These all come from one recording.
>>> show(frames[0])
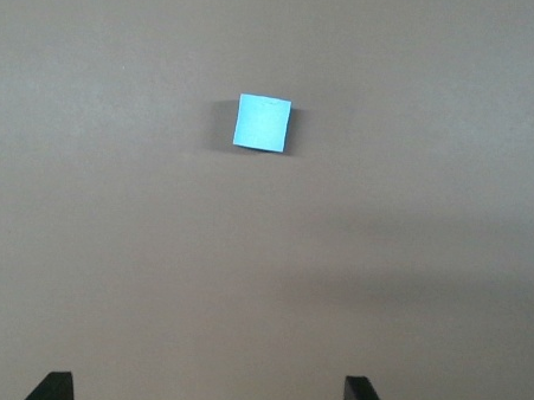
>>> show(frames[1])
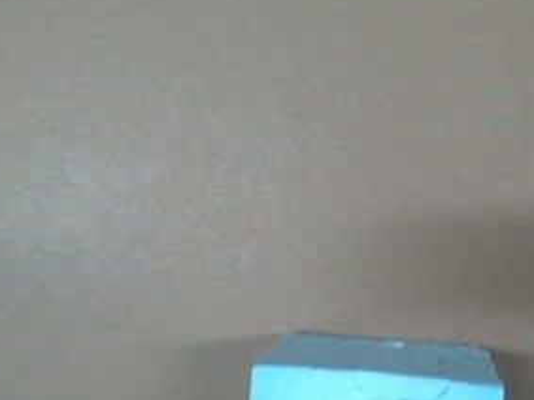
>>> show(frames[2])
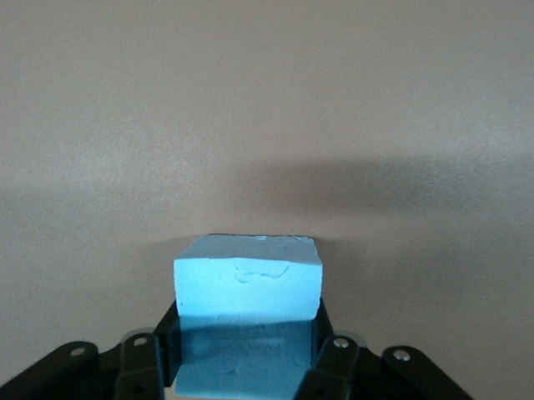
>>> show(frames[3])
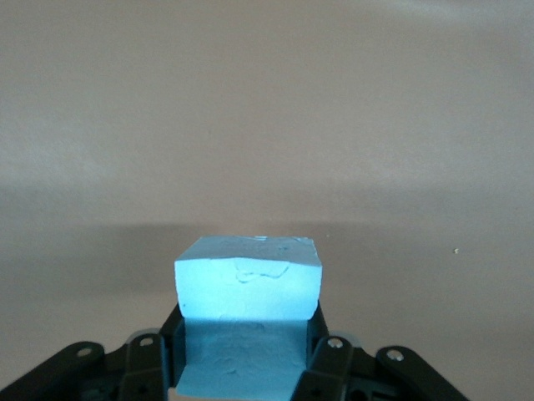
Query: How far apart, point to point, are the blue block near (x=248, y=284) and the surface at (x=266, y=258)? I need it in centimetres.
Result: Approx. 1.3 centimeters.
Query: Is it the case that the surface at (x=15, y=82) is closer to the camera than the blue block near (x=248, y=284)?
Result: Nope.
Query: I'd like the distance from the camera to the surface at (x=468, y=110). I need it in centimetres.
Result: Approx. 34.4 centimeters.
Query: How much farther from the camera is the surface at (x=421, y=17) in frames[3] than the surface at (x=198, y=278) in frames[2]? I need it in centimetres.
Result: 19.7 centimeters.
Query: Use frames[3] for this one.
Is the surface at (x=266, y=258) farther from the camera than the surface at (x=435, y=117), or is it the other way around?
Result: The surface at (x=435, y=117).
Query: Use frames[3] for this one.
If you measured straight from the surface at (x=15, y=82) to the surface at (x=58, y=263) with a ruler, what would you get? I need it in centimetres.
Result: Approx. 16.7 centimeters.
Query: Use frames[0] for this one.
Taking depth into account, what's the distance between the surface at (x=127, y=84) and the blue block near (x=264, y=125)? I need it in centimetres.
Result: Approx. 19.7 centimeters.
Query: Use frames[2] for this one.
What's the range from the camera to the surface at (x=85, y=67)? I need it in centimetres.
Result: Approx. 18.2 centimeters.
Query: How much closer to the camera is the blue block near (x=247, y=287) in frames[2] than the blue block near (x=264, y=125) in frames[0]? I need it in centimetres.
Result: 41.2 centimeters.
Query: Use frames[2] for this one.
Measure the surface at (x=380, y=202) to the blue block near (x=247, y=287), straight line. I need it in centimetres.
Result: Approx. 9.6 centimeters.
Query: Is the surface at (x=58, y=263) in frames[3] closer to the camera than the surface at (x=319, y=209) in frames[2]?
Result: Nope.
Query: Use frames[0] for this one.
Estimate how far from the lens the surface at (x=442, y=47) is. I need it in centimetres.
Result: Approx. 61.6 centimeters.
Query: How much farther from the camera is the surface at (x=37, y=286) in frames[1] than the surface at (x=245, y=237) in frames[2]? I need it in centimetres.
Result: 6.3 centimeters.
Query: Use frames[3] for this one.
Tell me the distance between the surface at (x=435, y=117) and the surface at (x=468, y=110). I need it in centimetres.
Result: Approx. 3.9 centimeters.
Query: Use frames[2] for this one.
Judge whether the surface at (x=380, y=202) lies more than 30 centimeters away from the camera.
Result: Nope.
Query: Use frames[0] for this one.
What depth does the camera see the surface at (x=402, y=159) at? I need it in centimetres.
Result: Approx. 62.6 centimeters.
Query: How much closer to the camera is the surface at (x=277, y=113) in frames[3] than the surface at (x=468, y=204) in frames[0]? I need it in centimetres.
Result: 31.6 centimeters.
